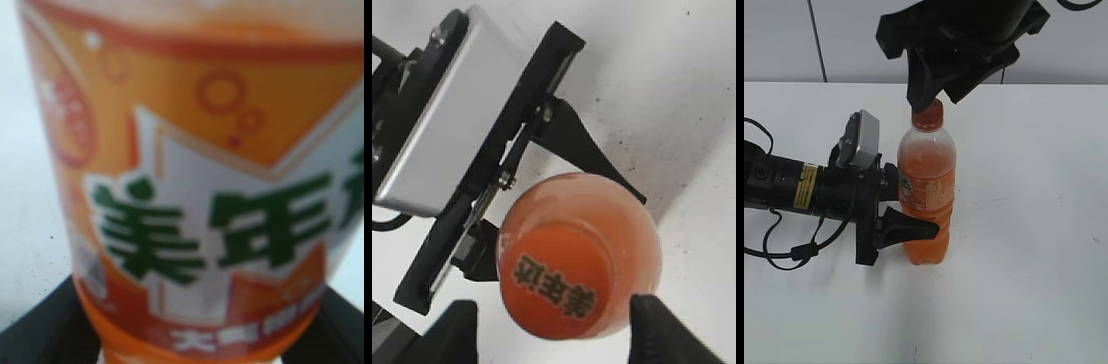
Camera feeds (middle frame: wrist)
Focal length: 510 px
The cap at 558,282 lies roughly 13 mm from the fingertips.
